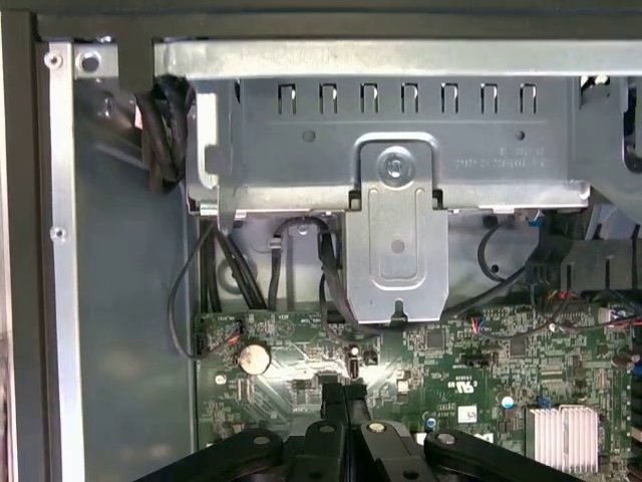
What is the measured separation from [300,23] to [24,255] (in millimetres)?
104

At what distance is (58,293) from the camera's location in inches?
4.51

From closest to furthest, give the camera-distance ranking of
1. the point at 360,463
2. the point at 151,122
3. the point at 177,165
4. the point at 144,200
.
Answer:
the point at 360,463
the point at 151,122
the point at 177,165
the point at 144,200

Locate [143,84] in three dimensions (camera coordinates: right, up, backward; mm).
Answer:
(-50, 46, -114)

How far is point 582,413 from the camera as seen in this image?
0.268 metres

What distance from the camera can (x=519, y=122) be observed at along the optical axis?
0.610ft

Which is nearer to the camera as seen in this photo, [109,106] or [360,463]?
[360,463]

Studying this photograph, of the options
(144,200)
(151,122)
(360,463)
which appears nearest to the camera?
(360,463)

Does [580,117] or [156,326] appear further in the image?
[156,326]

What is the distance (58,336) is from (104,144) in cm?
7.7

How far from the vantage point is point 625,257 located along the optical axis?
197 millimetres

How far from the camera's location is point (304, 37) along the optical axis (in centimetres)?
11.6

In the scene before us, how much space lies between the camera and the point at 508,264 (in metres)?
0.284

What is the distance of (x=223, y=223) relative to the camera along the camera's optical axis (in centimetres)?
13.0

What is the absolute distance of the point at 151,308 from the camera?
19.9 cm

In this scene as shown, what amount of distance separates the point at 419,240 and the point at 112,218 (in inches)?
5.23

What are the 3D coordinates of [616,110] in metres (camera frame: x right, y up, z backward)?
(0.120, 0.054, -0.159)

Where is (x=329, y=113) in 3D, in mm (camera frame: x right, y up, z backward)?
(5, 60, -183)

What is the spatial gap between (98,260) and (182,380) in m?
0.126

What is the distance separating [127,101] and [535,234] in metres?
0.269

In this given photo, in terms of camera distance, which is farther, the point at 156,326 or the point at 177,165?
the point at 156,326

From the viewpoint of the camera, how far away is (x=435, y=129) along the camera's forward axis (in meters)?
0.185

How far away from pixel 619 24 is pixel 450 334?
0.198 meters
